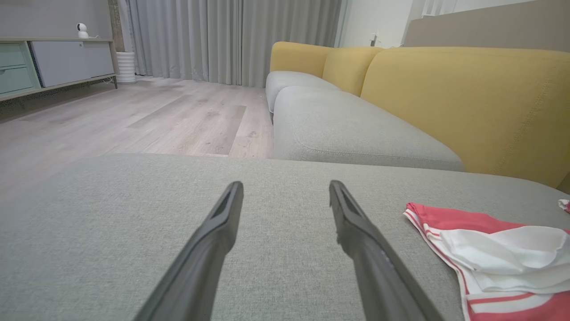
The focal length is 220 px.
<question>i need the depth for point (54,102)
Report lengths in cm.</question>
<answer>Maybe 175.0 cm.</answer>
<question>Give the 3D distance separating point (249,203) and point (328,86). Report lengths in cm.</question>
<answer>Approximately 165.9 cm.</answer>
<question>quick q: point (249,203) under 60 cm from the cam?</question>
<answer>yes</answer>
